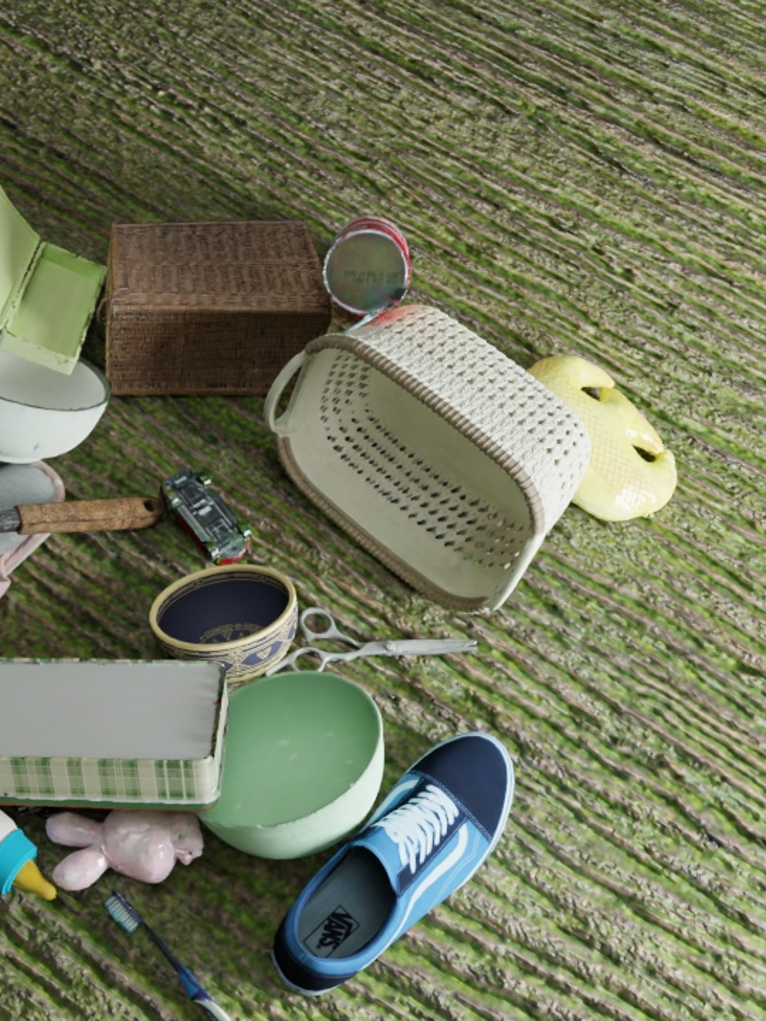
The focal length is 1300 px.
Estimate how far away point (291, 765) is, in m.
0.895
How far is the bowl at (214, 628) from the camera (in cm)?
100.1
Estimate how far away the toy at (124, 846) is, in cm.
92.8
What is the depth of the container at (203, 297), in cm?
113.9
